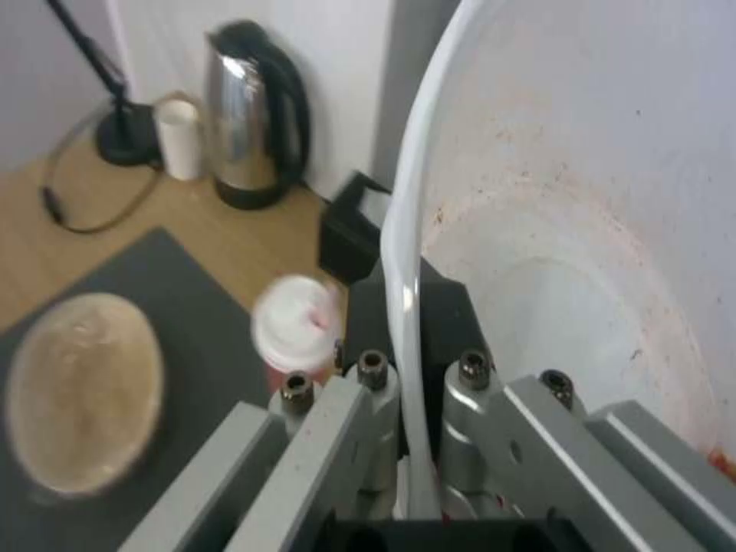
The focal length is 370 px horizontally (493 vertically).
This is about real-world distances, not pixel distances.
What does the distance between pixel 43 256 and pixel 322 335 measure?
0.54 metres

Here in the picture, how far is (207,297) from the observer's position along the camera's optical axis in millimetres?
610

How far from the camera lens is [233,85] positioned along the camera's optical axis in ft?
1.98

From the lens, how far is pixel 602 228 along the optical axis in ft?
0.62

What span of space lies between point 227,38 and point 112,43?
67.3 centimetres

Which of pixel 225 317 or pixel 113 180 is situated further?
pixel 113 180

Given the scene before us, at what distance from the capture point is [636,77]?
6.58 inches

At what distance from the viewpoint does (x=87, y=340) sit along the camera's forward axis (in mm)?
495

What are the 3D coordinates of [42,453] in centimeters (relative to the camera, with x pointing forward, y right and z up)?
(40.1, -35.5, -14.4)

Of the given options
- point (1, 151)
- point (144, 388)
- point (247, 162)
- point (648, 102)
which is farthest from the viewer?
point (1, 151)

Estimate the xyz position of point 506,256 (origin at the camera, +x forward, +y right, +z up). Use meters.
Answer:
(0.193, 0.071, 0.008)

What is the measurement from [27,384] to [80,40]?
0.51 m

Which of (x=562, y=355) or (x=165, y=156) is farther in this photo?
(x=165, y=156)

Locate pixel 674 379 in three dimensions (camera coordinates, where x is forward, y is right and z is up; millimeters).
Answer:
(180, 150, -38)

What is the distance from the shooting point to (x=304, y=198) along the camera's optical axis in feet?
2.56

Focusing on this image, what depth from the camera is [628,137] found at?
0.18 metres

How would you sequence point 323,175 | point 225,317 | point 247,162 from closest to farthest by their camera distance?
point 225,317 < point 247,162 < point 323,175

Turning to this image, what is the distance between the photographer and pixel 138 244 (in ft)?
2.12

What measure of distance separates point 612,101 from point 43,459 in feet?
1.83

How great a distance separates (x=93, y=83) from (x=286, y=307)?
105.4cm

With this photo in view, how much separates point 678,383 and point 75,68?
133.9 centimetres

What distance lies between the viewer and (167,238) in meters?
0.66

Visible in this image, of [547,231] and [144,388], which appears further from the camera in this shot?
[144,388]
